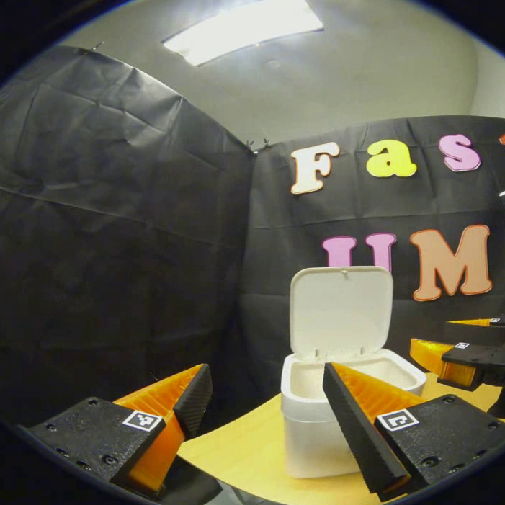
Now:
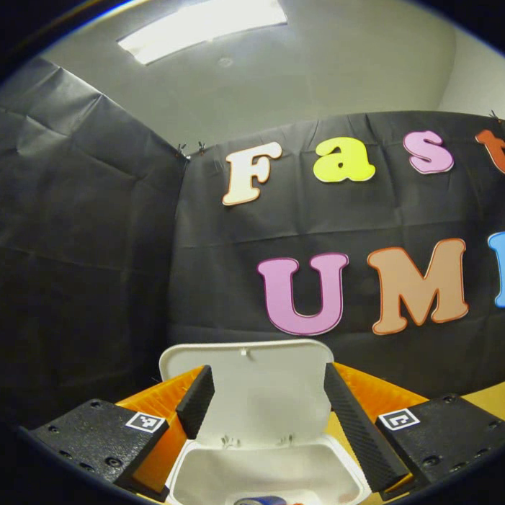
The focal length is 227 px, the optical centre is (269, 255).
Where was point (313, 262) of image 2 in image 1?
[368, 240]
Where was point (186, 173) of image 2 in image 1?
[255, 166]
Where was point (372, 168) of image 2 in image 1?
[414, 166]
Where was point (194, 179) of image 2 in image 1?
[262, 171]
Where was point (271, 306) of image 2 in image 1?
hidden
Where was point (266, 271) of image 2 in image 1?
[329, 247]
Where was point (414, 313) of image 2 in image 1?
[447, 284]
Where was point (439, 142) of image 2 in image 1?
[468, 144]
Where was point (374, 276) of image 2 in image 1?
[415, 252]
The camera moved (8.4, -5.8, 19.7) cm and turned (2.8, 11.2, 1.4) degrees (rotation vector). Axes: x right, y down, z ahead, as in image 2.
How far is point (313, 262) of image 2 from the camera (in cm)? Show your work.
Same point in image 1: (368, 240)
Lens distortion: too large to triangulate
Depth ≈ 73.2 cm
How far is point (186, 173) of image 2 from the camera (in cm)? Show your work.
Same point in image 1: (255, 166)
Lens distortion: too large to triangulate
Depth ≈ 104.3 cm
